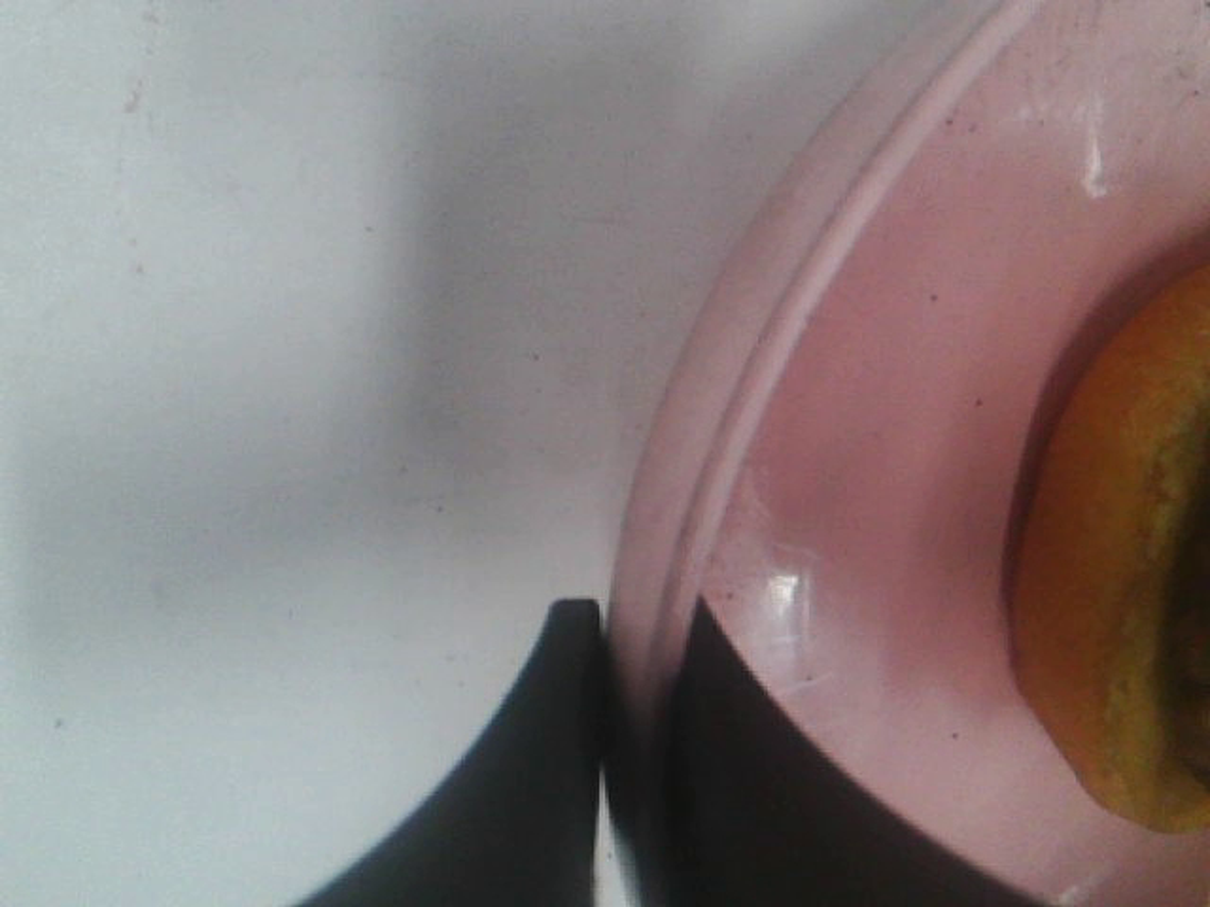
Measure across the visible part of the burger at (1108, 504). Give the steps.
True size ≈ 6.9 cm
Endpoints: (1108, 339), (1108, 809)
Size in the image = 809 - 339 = 470 px
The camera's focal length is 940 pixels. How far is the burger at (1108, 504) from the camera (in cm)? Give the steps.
Distance = focal length · true size / size in the image = 940 · 6.9 / 470 = 13.8 cm
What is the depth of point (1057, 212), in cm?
13.2
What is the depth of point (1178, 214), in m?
0.139
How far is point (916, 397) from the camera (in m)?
0.133
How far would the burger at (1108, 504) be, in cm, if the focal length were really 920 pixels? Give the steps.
Distance = focal length · true size / size in the image = 920 · 6.9 / 470 = 13.5 cm
